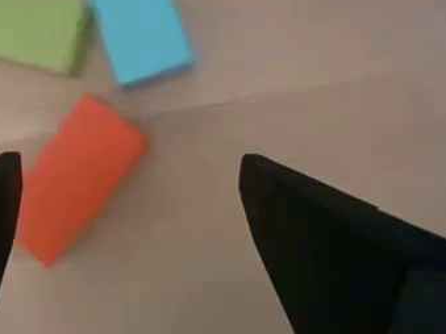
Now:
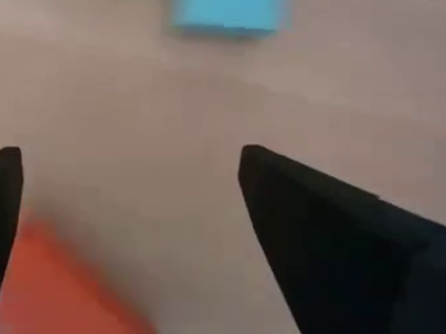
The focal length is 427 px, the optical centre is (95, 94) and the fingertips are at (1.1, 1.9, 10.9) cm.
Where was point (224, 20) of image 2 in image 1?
[151, 67]
